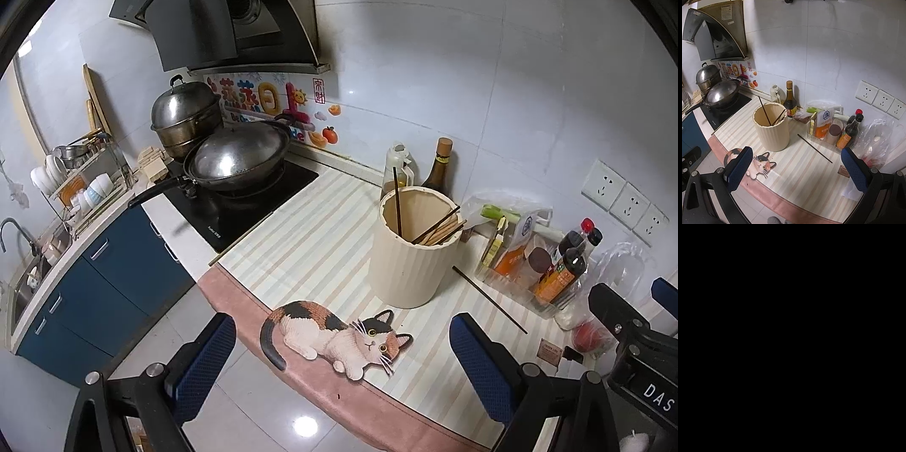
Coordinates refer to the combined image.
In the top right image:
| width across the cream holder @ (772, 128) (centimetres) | 13.6 |
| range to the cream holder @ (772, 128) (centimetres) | 38.5 |
